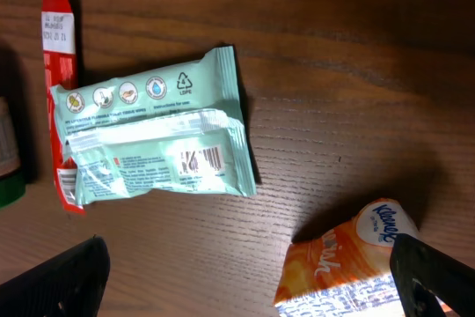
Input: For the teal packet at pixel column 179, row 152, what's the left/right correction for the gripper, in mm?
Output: 39 left
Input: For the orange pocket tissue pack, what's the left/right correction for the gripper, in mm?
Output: 40 right
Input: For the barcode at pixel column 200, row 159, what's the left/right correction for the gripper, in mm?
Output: 26 left
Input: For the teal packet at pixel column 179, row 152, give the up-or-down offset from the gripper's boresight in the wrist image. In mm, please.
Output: 3 up
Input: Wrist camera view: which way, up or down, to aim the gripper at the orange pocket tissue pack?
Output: down
